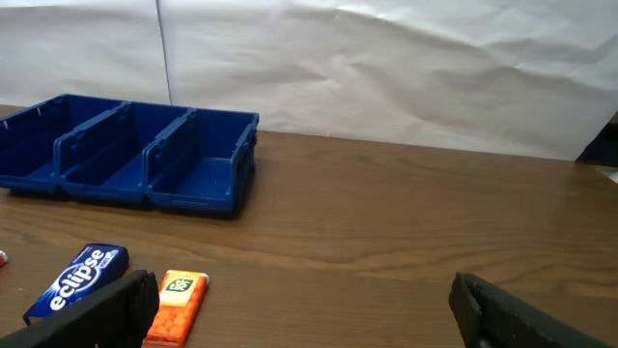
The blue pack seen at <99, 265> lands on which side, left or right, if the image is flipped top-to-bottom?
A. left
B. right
A.
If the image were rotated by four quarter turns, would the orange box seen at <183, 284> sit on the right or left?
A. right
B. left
B.
